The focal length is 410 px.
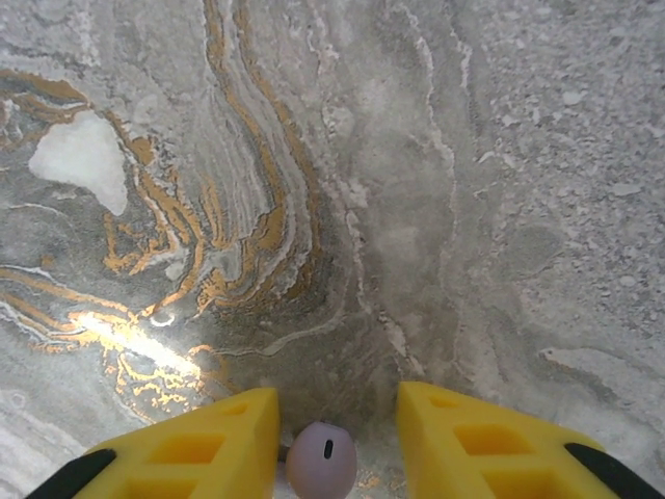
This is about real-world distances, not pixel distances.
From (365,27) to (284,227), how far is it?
1.71 inches

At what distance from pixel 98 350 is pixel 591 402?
0.115 m

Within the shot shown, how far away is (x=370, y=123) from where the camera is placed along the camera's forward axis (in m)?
0.084

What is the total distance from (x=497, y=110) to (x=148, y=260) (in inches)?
3.17

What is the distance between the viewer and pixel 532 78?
0.082 m

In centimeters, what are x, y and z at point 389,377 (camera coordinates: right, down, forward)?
(1.3, 3.0, 9.3)

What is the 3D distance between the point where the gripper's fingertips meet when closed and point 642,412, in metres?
0.072

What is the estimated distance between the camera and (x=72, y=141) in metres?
0.084

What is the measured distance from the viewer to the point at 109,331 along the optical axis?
91mm

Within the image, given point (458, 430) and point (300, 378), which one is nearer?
point (458, 430)

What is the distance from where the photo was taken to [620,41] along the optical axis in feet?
0.267

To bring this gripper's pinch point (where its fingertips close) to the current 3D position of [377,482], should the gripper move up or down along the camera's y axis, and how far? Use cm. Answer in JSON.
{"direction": "down", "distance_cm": 2.1}

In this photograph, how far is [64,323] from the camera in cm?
9.0

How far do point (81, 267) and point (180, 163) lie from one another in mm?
32

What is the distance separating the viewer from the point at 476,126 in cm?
8.4

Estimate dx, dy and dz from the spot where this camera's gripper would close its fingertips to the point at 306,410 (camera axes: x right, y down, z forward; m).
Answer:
(-0.008, 0.002, 0.001)

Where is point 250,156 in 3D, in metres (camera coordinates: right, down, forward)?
(-0.017, -0.019, 0.085)

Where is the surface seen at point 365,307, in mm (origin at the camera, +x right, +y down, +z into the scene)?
(7, 13, 90)

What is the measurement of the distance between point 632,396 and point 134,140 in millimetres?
126

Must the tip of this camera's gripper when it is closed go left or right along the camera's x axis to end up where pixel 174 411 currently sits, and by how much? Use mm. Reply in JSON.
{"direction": "left", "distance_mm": 38}

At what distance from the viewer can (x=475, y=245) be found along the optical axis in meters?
0.088

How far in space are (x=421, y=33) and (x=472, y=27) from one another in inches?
0.40

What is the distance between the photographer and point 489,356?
9.2cm
